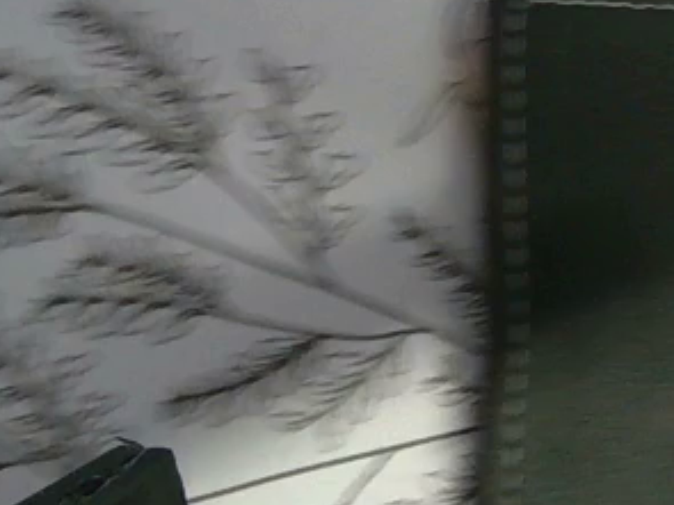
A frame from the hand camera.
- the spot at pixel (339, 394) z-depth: 0.116 meters
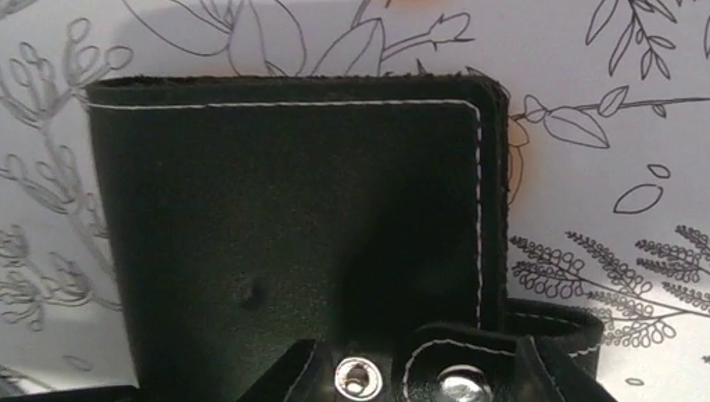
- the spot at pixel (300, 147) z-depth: 0.099 meters
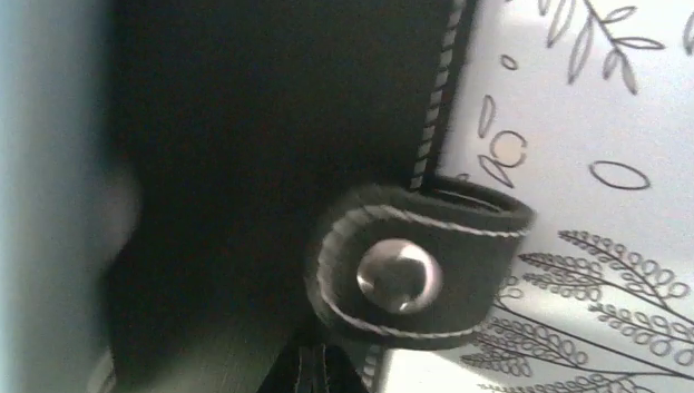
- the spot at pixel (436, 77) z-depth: 0.080 meters
